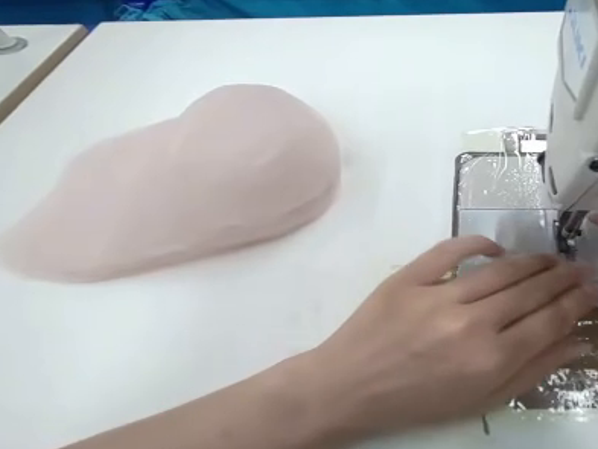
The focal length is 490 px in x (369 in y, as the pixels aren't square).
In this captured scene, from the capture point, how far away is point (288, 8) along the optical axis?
1.888 ft

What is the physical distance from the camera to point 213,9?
0.619m

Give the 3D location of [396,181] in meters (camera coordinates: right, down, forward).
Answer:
(0.067, -0.039, 0.322)

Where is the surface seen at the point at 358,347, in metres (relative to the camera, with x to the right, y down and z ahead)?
(0.027, 0.069, 0.214)

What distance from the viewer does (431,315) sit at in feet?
0.651

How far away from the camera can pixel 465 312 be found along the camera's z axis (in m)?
0.195

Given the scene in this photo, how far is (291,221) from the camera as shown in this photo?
0.308m

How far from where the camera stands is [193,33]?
1.626ft

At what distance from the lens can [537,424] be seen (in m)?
0.215

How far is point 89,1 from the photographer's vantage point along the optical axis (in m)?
0.637

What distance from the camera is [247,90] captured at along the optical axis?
34.4cm
